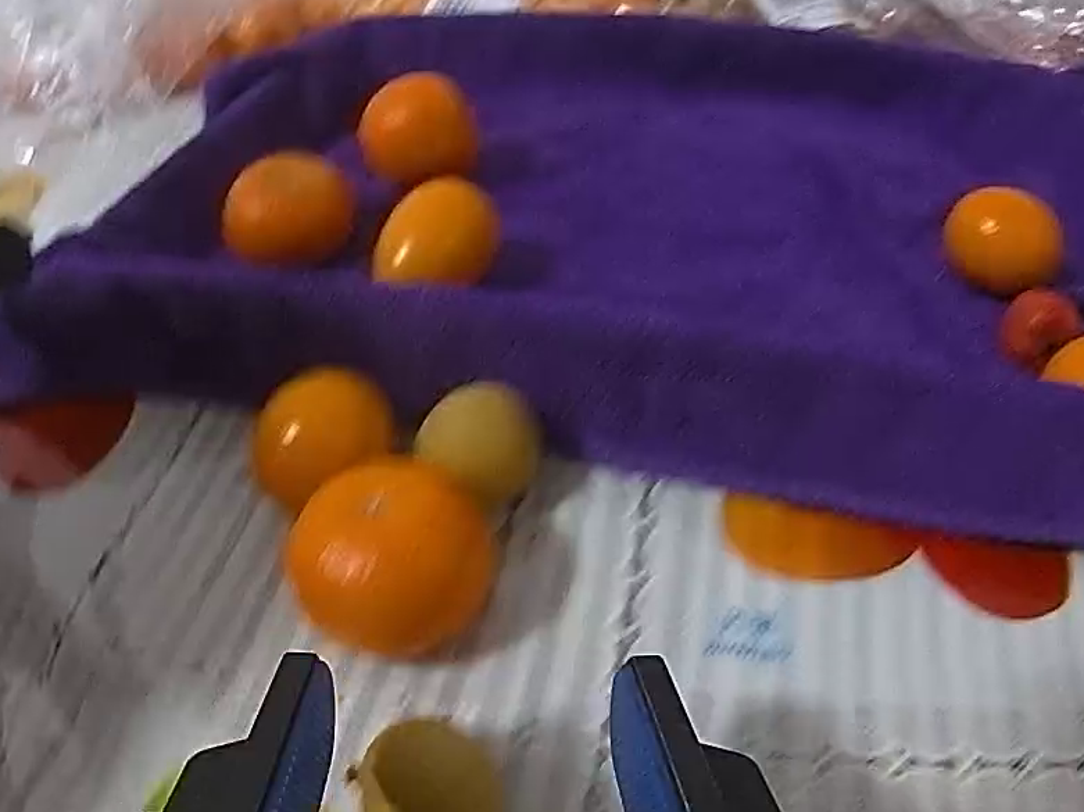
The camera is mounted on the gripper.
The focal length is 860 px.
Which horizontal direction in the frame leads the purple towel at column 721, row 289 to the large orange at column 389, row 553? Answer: left
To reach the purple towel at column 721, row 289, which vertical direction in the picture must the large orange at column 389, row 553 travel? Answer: up
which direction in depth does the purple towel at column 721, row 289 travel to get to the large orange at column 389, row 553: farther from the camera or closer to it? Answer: closer
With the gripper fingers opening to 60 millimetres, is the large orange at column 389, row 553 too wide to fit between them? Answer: no
